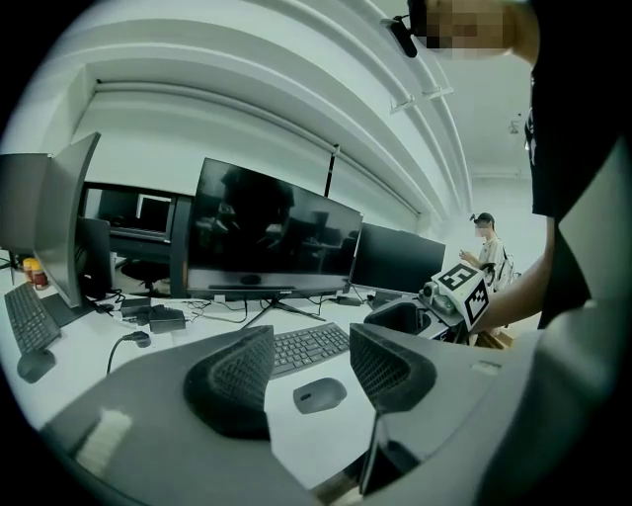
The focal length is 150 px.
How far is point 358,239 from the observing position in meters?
0.705

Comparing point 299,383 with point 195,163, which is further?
point 195,163

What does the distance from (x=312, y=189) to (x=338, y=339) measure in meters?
0.896

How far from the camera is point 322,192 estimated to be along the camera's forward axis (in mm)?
1022

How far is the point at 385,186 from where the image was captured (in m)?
1.366

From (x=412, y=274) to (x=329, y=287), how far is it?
472 mm

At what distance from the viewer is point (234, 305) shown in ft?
1.676

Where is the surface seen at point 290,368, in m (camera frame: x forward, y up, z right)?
(0.288, -0.264, -0.058)

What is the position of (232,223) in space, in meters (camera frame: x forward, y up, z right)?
(0.367, 0.077, -0.225)

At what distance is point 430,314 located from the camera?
0.189 metres

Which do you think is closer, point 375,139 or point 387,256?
point 387,256

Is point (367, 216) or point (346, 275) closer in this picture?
point (346, 275)

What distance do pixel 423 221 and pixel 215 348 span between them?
2575 millimetres

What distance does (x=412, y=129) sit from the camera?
1037mm

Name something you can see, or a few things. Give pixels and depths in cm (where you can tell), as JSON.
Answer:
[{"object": "mouse", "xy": [321, 396]}, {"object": "keyboard", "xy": [308, 347], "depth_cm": 37.0}]

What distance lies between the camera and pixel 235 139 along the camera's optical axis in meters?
0.643

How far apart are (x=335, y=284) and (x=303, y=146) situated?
2.928ft

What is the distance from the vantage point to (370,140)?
0.915m
